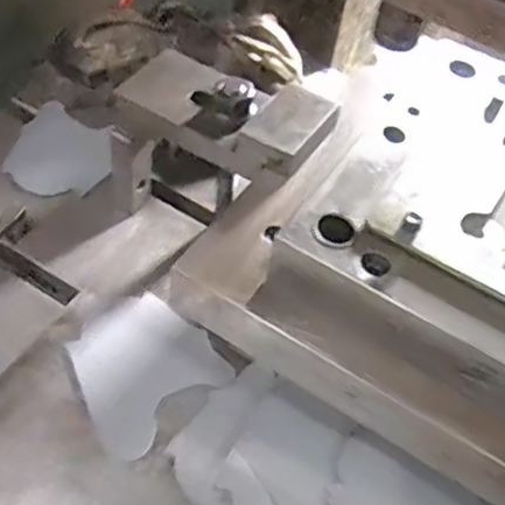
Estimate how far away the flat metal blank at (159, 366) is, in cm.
62.9
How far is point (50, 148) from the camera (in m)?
0.769
